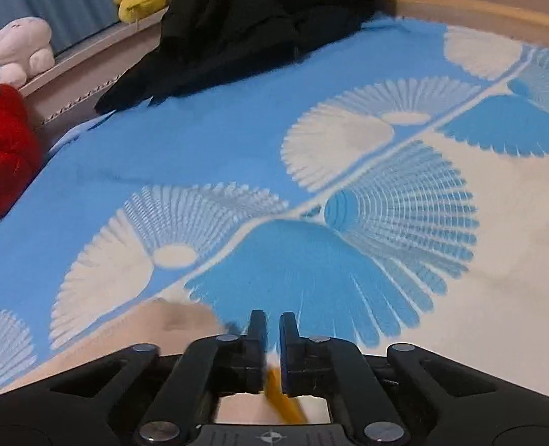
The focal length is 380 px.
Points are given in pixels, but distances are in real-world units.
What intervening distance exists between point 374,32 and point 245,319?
0.635m

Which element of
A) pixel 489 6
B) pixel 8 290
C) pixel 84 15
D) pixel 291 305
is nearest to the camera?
pixel 291 305

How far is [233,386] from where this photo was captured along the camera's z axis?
0.093 metres

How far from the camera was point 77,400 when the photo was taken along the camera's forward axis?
0.060m

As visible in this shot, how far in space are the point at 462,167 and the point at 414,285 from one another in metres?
0.142

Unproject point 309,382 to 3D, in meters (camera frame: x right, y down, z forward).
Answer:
(0.009, 0.041, 0.093)

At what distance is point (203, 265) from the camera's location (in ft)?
1.094

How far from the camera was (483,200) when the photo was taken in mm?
285

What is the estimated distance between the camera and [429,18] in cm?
63.6

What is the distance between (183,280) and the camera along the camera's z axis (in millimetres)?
327

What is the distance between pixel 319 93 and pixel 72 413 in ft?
1.740

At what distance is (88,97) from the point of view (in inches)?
41.01

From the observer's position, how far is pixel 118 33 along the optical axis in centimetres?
101.5

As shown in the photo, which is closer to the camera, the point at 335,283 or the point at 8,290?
the point at 335,283

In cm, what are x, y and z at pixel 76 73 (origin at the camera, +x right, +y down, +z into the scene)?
(-61.5, -46.7, 100.8)

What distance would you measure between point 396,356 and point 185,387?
50 mm

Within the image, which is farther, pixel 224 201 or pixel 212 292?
pixel 224 201

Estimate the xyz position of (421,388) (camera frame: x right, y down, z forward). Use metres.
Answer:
(0.030, 0.034, 0.069)

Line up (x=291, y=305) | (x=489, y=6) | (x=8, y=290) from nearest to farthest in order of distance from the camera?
(x=291, y=305) < (x=8, y=290) < (x=489, y=6)

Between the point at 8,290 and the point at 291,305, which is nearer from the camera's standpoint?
the point at 291,305

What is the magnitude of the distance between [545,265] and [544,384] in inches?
3.60

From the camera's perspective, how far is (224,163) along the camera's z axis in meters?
0.458

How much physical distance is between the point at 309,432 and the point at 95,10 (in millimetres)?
1948
